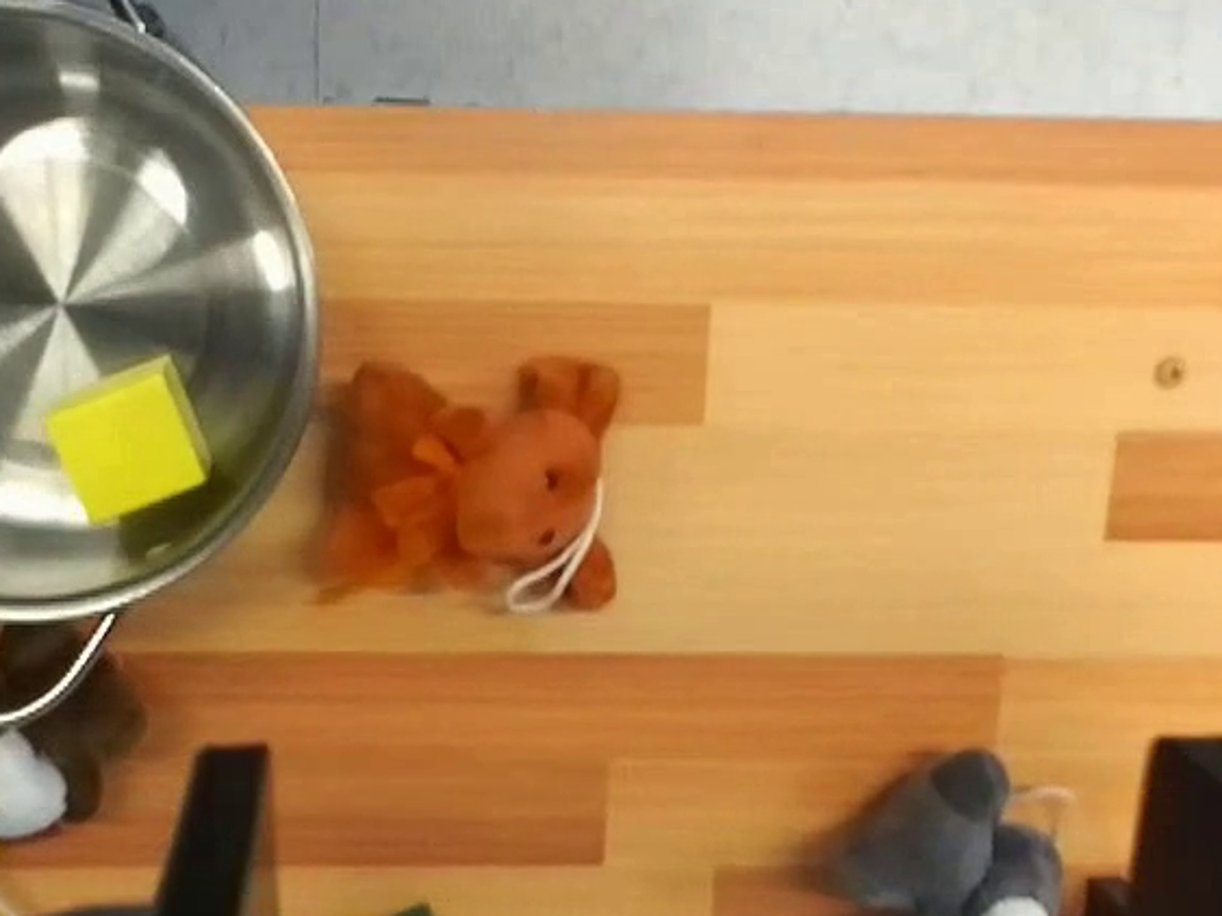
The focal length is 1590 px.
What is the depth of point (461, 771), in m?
0.437
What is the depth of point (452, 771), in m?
0.437
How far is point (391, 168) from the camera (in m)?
0.397
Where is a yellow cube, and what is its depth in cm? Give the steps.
Pixel: (129, 439)
Edges: (63, 469), (194, 415)
Size in pixels = sqrt((194 - 63)^2 + (469 - 415)^2) = 142 px
Physical size ≈ 3.4 cm
Distance = focal length * physical size / size in pixels = 1590 * 3.4 / 142 = 38.1 cm
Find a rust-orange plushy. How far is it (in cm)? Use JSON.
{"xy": [491, 485], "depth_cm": 39.3}
